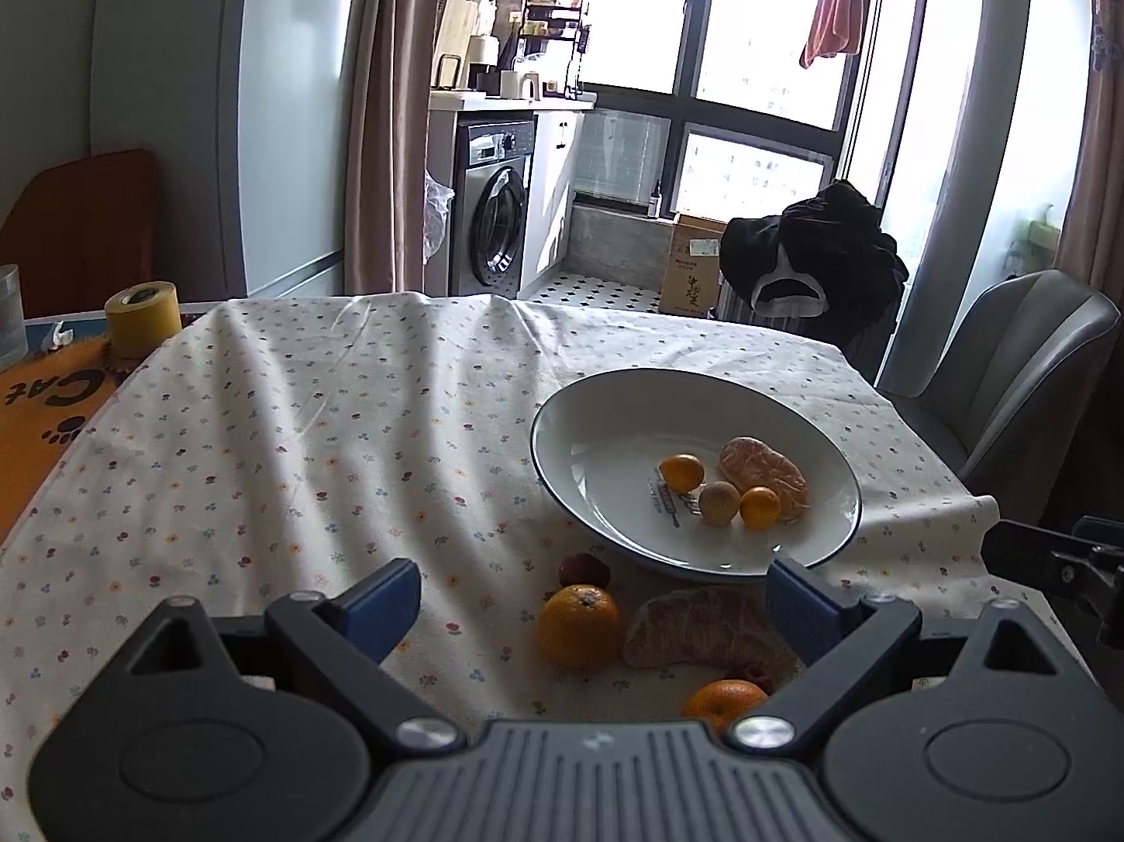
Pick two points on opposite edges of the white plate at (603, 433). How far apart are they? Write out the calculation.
Real size ≈ 20.3 cm
Edges: (535, 418), (853, 532)
Size in the image = √((853 − 535)² + (532 − 418)²) = 338 px
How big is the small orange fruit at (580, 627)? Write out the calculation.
Real size ≈ 3.8 cm
Edges: (536, 627), (622, 627)
Size in the image = 622 − 536 = 86 px
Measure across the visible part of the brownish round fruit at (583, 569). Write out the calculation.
Real size ≈ 2.6 cm
Edges: (558, 568), (610, 572)
Size in the image = √((610 − 558)² + (572 − 568)²) = 52 px
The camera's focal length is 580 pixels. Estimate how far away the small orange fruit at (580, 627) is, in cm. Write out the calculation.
Distance from the camera = focal length × real size ÷ size in the image = 580 × 3.8 ÷ 86 = 25.6 cm
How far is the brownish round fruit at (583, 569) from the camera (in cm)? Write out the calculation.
Distance from the camera = focal length × real size ÷ size in the image = 580 × 2.6 ÷ 52 = 29.0 cm
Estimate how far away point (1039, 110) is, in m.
0.868
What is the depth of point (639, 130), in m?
2.691
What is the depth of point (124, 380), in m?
0.385
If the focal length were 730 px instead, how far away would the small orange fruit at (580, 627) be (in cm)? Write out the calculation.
Distance from the camera = focal length × real size ÷ size in the image = 730 × 3.8 ÷ 86 = 32.3 cm
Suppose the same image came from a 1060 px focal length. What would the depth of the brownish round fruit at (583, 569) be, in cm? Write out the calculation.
Distance from the camera = focal length × real size ÷ size in the image = 1060 × 2.6 ÷ 52 = 53.0 cm
